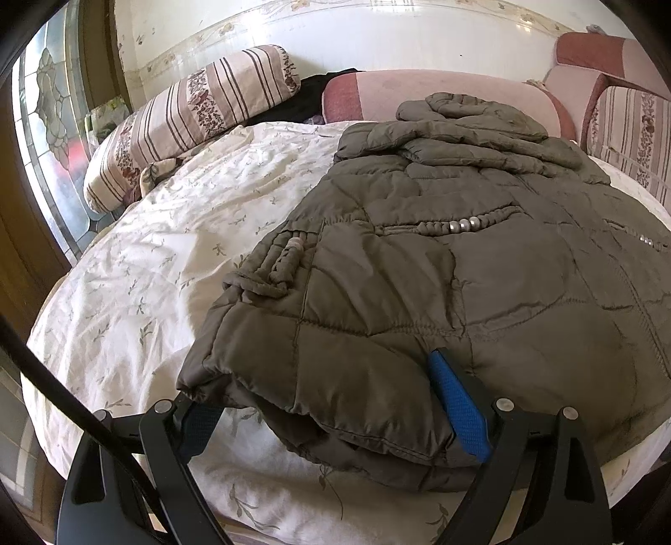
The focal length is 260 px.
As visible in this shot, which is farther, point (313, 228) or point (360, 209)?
point (360, 209)

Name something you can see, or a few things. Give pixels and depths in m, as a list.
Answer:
- white bedspread (139,260): 0.258 m
- striped floral bolster (188,122): 0.522 m
- dark garment (310,98): 0.626 m
- pink padded headboard (440,86): 0.500 m
- quilted olive-brown jacket (482,260): 0.139 m

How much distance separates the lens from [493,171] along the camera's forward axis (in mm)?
258

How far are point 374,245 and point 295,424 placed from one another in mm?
112

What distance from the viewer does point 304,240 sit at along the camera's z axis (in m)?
0.17

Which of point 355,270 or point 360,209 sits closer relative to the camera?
point 355,270

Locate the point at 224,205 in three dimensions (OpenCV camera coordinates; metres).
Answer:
(-0.146, -0.100, 0.312)

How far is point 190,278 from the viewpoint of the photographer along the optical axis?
0.18 metres

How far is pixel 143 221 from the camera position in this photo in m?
0.38

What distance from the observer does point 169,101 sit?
51.5 centimetres

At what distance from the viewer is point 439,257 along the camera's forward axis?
5.84 inches

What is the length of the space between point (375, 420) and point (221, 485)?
76mm

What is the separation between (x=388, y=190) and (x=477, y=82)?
64.7 centimetres

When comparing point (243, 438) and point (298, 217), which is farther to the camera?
point (298, 217)

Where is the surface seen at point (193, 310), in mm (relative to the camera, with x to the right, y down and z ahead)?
(-89, 19, 145)

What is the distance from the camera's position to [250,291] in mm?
124

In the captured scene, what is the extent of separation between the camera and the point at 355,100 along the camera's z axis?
55.7 cm

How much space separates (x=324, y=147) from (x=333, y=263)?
476mm
